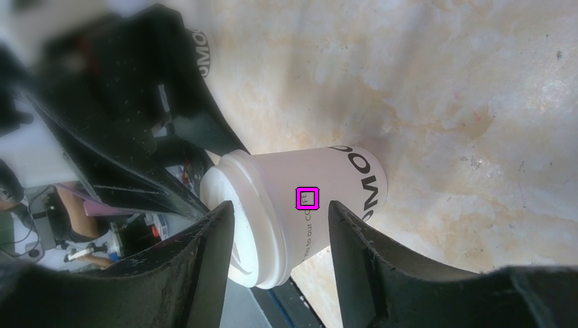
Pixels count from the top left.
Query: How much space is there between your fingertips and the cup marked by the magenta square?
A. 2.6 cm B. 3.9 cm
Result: A.
